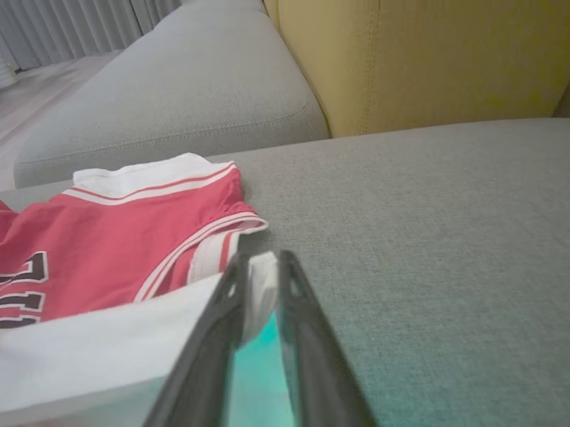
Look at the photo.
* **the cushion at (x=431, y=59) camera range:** 37.0cm
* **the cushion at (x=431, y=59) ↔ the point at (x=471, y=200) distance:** 24.0cm
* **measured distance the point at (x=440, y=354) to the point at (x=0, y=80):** 371.4cm
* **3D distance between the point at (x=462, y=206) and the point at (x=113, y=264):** 23.0cm
